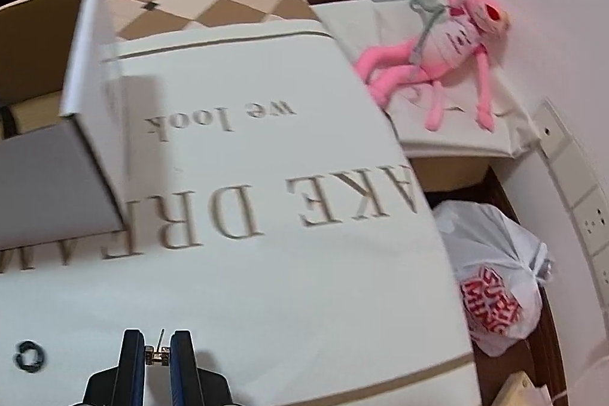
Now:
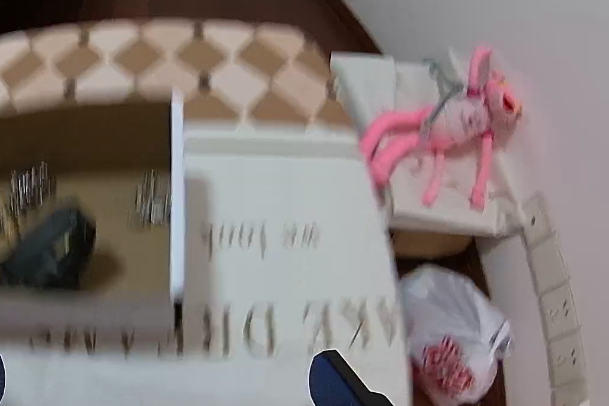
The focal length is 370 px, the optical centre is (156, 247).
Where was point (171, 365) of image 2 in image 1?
[119, 264]
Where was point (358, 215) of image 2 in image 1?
[336, 85]
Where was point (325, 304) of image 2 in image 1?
[314, 178]
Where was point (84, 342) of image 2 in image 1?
[19, 261]
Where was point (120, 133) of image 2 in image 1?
[48, 38]
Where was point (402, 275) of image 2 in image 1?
hidden
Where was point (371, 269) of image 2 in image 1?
[366, 133]
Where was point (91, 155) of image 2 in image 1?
[26, 72]
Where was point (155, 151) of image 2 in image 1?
hidden
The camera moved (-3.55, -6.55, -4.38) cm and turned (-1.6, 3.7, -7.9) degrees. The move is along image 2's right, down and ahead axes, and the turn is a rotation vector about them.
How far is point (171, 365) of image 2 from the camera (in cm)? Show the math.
Match in image 1: (119, 264)
Lens distortion: small
Without the rotation = (119, 264) rotated by (1.6, -3.7, 7.9) degrees = (93, 247)
Parallax in y = 247 - 365 = -118 px
Pixels from centre = 247 - 247 = 0 px
Depth = (focal length * move down - pixels from centre * move ahead) / parallax = (370 * (-6.55) - 0 * (-4.38)) / (-118) = (-2423.5 - 0) / (-118) = -2423.5 / (-118) = 20.5 cm
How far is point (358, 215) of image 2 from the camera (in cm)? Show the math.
Match in image 1: (336, 85)
Lens distortion: too large to triangulate
Estimated depth ~ 23.6 cm
